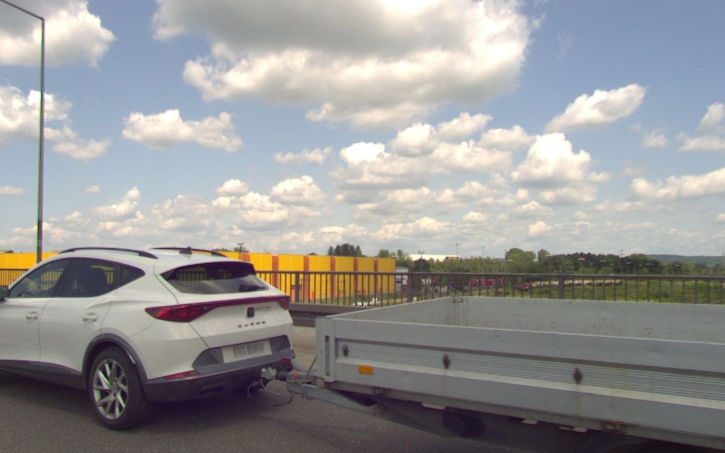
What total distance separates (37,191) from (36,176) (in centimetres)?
43

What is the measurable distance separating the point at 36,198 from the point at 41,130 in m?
2.04

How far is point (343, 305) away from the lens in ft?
14.4

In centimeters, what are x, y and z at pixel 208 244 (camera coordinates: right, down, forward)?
(-132, 15, 491)

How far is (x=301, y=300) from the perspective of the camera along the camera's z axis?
4.17 meters

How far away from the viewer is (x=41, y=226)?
1670cm

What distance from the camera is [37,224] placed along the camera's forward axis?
16.6 meters

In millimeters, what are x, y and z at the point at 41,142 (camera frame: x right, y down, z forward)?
(-9699, -2476, 16911)

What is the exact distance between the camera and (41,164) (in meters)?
16.9

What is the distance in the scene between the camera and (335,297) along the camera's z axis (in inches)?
174

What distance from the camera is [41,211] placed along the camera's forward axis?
54.9 ft

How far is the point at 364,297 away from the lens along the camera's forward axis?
15.6ft

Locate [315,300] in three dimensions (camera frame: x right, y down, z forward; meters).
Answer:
(-0.35, 0.53, 4.24)

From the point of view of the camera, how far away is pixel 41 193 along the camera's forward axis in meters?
16.8
